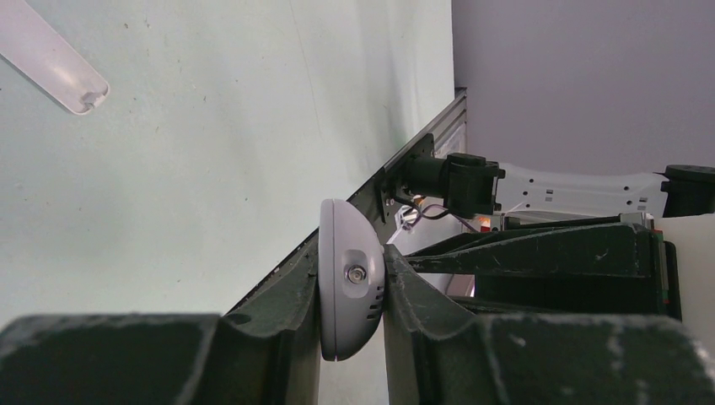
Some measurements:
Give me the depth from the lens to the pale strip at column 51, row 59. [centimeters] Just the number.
19.6
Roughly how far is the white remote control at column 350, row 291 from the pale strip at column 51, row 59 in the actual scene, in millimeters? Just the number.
217
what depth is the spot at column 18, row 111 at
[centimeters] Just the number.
18.9
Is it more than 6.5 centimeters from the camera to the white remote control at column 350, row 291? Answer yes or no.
yes
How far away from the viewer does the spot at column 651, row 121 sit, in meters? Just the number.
0.641
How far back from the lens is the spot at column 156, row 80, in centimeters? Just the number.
24.4
